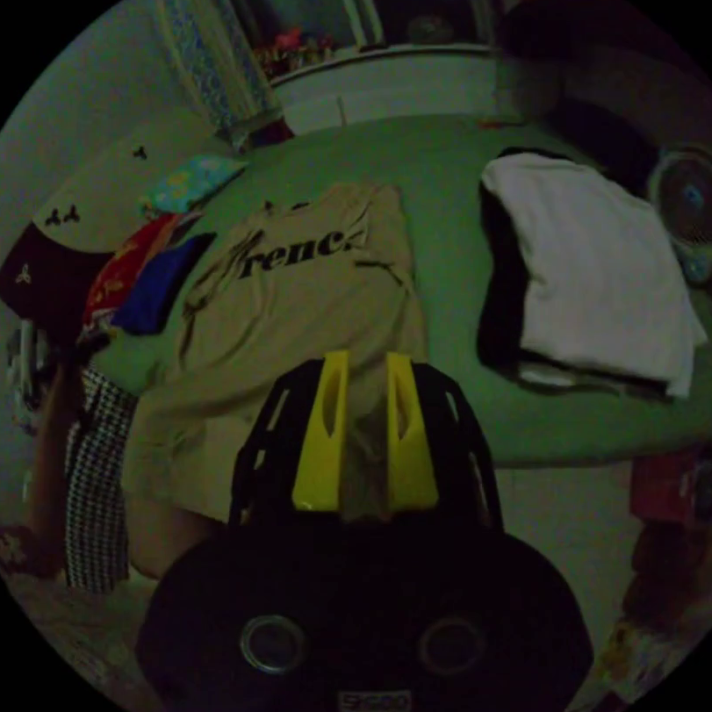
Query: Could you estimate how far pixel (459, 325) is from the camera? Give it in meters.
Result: Close to 0.286 meters.
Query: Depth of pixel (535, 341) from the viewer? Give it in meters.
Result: It's about 0.172 meters away.
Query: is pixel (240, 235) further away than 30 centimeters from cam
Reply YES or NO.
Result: YES
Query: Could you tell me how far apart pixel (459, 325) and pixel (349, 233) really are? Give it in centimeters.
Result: Close to 27.9 centimeters.
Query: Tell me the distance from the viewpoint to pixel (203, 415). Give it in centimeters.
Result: Looks like 32.9 centimeters.
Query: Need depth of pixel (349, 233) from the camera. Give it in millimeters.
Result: It's 433 millimeters away.
